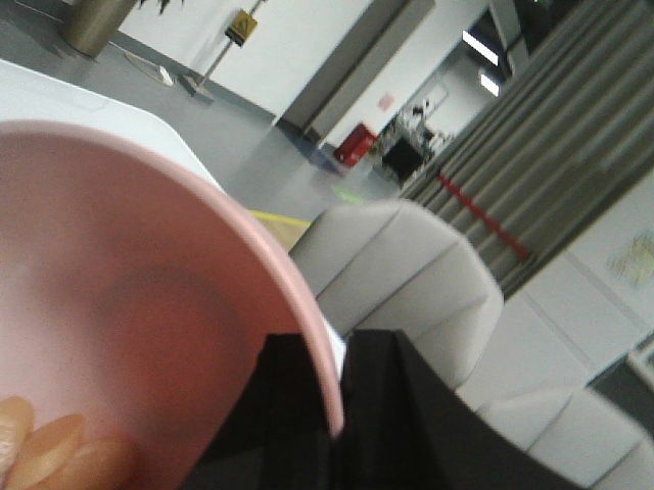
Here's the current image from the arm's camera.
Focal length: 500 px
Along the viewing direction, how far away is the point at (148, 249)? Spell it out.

fifteen centimetres

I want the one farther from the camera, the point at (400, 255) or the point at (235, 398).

the point at (400, 255)

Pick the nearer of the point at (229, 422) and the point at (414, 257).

the point at (229, 422)

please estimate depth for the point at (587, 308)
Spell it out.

two hundred fifty-five centimetres

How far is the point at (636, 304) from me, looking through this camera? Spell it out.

two hundred forty-four centimetres

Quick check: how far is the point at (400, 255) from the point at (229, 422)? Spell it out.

one hundred eleven centimetres

